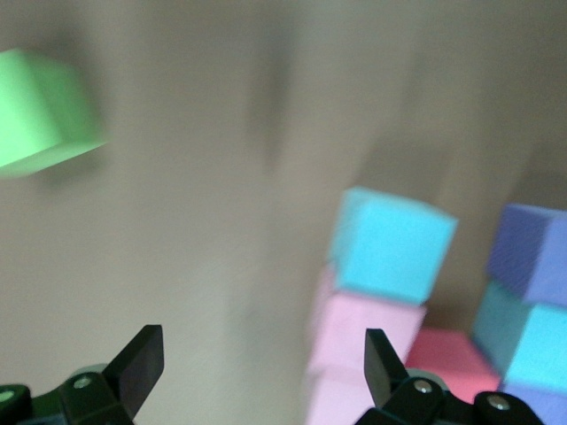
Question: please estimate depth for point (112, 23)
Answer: Approx. 246 mm

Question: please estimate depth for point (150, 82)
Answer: Approx. 254 mm

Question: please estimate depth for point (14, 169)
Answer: Approx. 243 mm

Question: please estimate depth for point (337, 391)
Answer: Approx. 245 mm

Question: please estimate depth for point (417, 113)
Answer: Approx. 254 mm

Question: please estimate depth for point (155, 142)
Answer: Approx. 265 mm

